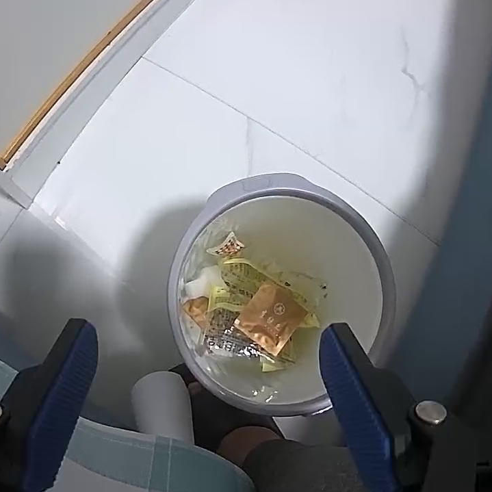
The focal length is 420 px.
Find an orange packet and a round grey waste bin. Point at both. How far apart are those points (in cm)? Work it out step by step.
Orange packet: at (269, 314), depth ≈ 47.3 cm
Round grey waste bin: at (386, 287), depth ≈ 35.7 cm
Gap in the image plane ≈ 10.2 cm
Depth gap = 47.3 − 35.7 = 11.6 cm
Total distance = √(gap in the image plane² + depth gap²) = √(10.2² + 11.6²) = 15.4 cm
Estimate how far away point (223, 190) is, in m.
0.360
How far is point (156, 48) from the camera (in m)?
0.627
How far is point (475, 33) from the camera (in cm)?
71.9
